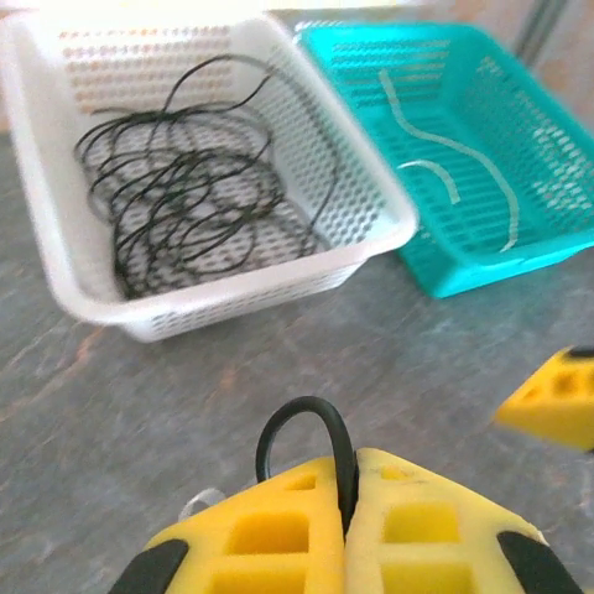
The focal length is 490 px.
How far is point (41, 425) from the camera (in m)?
0.34
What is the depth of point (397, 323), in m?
0.46
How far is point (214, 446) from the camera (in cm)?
36.1
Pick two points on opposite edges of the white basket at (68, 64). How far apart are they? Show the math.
Actual span ~ 26.7 cm
Edges: (26, 192), (346, 110)
Span in the image = sqrt((346 - 26)**2 + (192 - 110)**2) = 330 px
